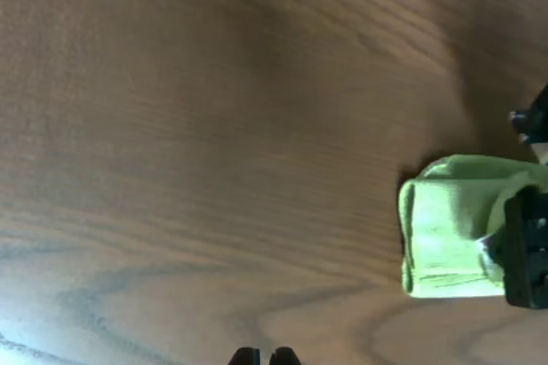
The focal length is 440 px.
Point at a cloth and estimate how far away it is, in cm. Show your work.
Position in the image: (451, 200)
Edge pixels: (477, 156), (477, 295)
Span in pixels = 295 − 156 = 139 px
True span ≈ 11.8 cm
Depth = focal length × true span ÷ span in pixels = 440 × 11.8 ÷ 139 = 37.4 cm
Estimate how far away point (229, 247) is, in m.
0.307
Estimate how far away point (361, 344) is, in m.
0.341
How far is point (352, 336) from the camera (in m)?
0.338
